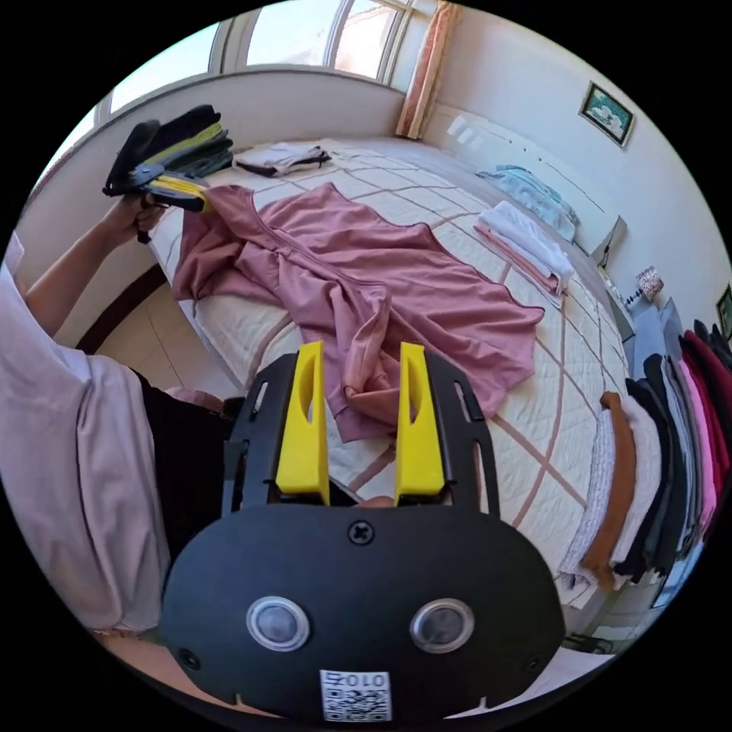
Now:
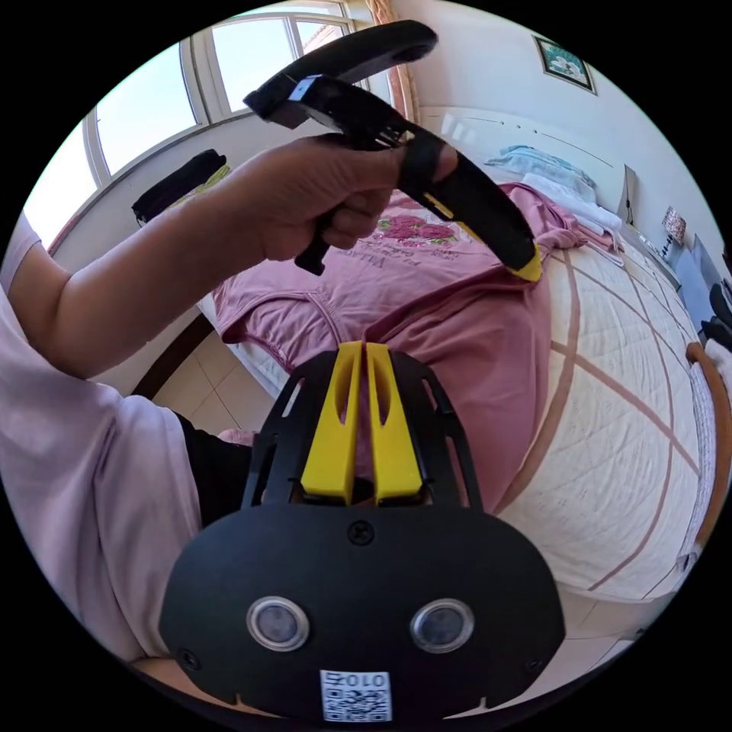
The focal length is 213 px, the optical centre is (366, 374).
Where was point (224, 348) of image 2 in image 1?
[174, 304]
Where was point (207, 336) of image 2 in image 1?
[158, 288]
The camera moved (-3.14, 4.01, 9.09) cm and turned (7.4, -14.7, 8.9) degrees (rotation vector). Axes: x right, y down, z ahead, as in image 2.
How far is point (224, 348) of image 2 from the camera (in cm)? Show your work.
Same point in image 1: (174, 304)
Lens distortion: too large to triangulate
Depth ≈ 141.6 cm
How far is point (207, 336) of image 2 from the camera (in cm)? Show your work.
Same point in image 1: (158, 288)
Lens distortion: too large to triangulate
Depth ≈ 155.4 cm
